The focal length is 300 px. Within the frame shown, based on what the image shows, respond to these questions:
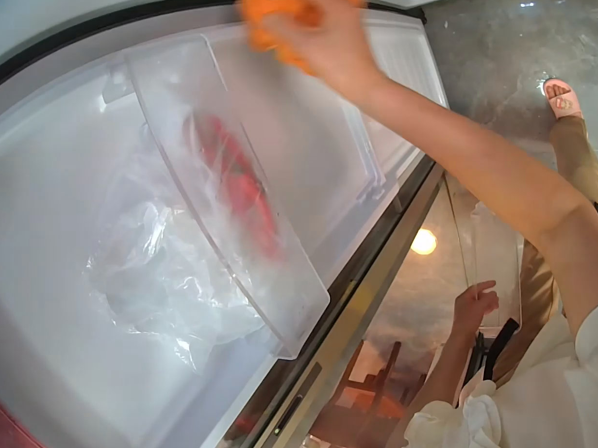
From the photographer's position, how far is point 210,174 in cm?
19.5

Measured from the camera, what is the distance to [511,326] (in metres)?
0.373

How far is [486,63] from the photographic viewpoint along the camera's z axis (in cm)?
74.2

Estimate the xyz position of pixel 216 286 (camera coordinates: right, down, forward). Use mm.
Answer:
(-59, 42, 199)

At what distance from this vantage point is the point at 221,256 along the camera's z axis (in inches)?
7.59

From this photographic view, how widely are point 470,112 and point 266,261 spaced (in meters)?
0.975

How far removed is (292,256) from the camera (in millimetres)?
245

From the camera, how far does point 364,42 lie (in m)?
0.225

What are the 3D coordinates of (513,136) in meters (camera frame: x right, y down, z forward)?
(0.735, -0.327, 0.819)

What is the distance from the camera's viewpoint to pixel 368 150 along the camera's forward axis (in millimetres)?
463

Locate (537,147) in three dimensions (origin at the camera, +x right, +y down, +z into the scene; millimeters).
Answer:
(838, -299, 794)

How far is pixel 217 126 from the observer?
0.657ft

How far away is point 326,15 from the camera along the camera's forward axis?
8.55 inches
